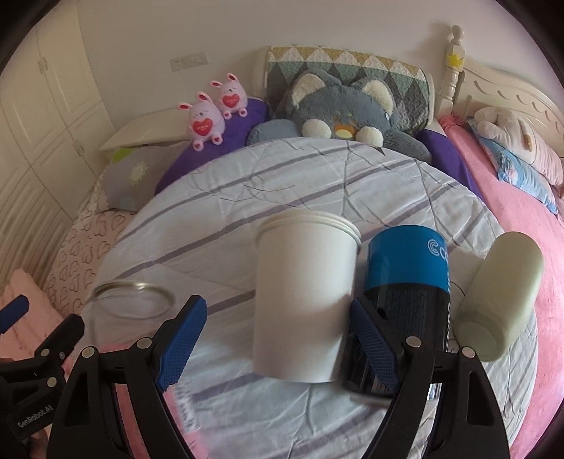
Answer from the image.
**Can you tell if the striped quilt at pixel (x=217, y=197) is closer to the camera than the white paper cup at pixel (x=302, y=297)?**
No

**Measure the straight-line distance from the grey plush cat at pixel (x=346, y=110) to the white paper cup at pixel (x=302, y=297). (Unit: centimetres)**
69.8 centimetres

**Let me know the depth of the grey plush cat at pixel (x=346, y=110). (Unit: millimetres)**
591 millimetres

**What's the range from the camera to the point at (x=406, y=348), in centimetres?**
6.6 centimetres

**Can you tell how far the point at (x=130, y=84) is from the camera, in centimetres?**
92.6 centimetres

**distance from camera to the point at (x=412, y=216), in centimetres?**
19.8 centimetres

